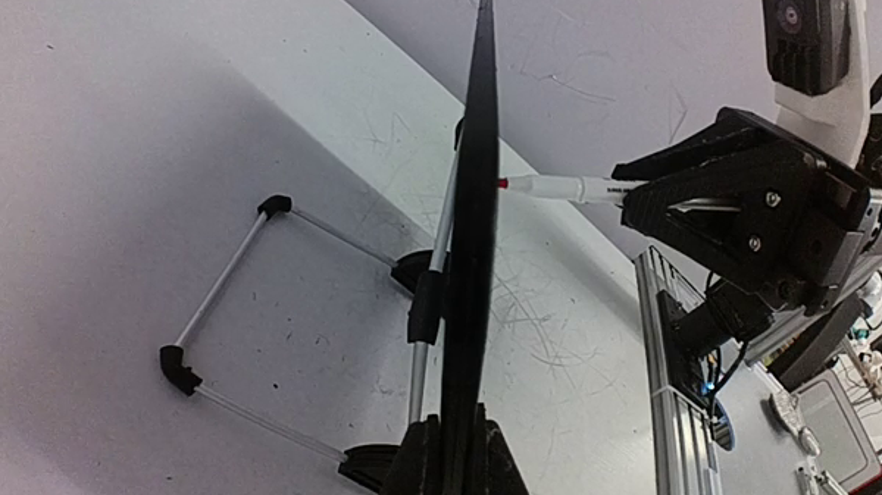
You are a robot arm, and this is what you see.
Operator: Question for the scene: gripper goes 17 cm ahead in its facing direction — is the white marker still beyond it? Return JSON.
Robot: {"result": false}
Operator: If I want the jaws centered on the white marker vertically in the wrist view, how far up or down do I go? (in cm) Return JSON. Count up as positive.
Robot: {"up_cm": 0.5}
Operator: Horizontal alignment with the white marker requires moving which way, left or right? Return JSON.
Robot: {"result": "right"}
